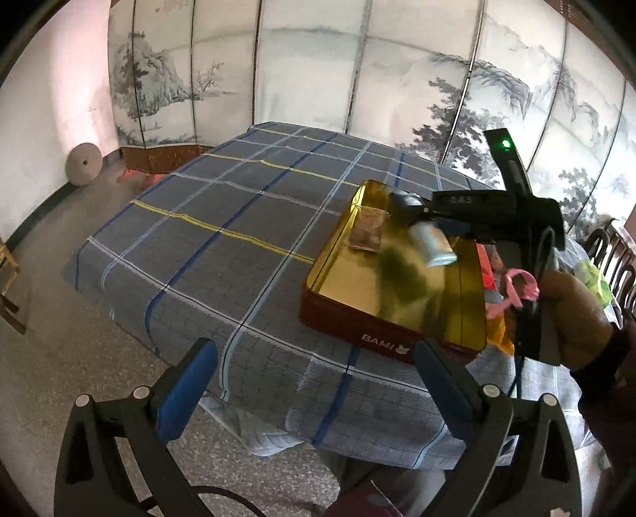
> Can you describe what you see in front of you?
I see a table with a checked cloth holding an open container with a couple of small items in it, while a person's hand holds a black gripper device over it, with painted landscape panels behind.
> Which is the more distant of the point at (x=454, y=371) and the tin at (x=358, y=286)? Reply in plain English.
Out of the point at (x=454, y=371) and the tin at (x=358, y=286), the one further from the camera is the tin at (x=358, y=286).
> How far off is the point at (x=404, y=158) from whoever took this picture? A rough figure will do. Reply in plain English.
The point at (x=404, y=158) is at a depth of 59 centimetres.
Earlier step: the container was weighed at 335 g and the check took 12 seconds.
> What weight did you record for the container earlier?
I recorded a weight of 335 g.
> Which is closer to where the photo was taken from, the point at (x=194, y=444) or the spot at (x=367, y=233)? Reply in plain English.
Comparing the point at (x=194, y=444) and the spot at (x=367, y=233), the smaller distance from the camera belongs to the spot at (x=367, y=233).
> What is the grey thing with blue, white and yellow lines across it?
A tablecloth
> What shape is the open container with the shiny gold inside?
It is rectangular with rounded corners.
